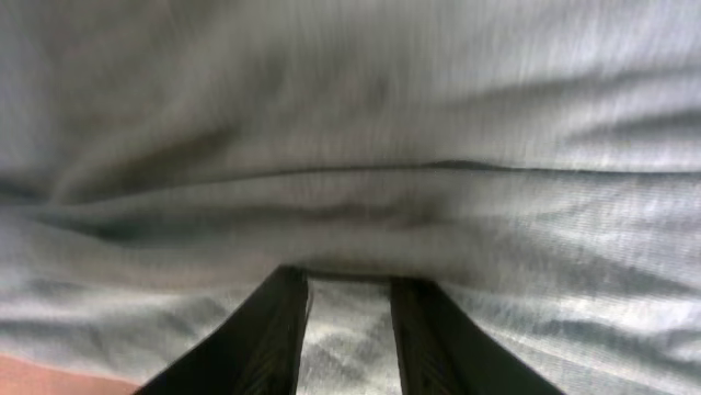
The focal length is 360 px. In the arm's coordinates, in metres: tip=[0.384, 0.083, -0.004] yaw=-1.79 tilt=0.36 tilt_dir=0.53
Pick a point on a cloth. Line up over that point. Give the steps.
Cloth: at (446, 140)
Going straight down, the gripper lands at: (354, 310)
Gap right in the picture: about 0.023 m
Gap up in the picture: about 0.049 m
Picture right, in the arm's axes = (cos(yaw), sin(yaw)) = (cos(-1.79), sin(-1.79)) = (-0.217, -0.976)
Picture up, in the arm's axes = (-sin(yaw), cos(yaw)) = (0.976, -0.217)
Move = gap right * picture right + gap up * picture up = 0.023 * (-0.217, -0.976) + 0.049 * (0.976, -0.217) = (0.043, -0.033) m
New position = tip + move = (0.384, 0.083) + (0.043, -0.033) = (0.427, 0.050) m
Length of the move = sqrt(0.043^2 + (-0.033)^2) = 0.054 m
Lined up already (within 0.02 m)? 0.054 >= 0.02, so no
